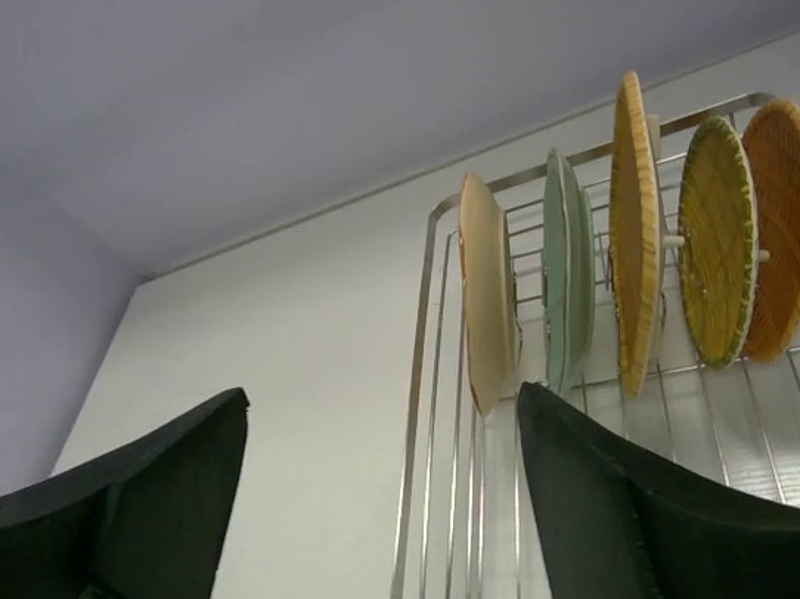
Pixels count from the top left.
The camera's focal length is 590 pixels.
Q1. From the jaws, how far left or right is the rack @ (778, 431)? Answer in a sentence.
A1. It's 27.1 centimetres to the right.

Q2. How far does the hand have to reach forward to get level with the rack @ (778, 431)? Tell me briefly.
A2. About 12.0 centimetres.

